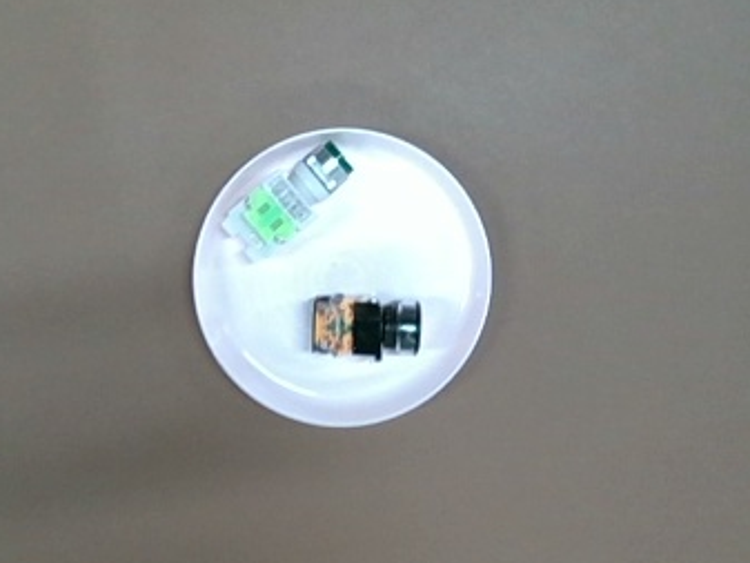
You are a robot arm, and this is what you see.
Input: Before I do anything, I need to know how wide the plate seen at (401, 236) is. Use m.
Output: 0.186 metres
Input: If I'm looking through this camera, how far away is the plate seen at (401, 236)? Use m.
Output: 0.540 metres
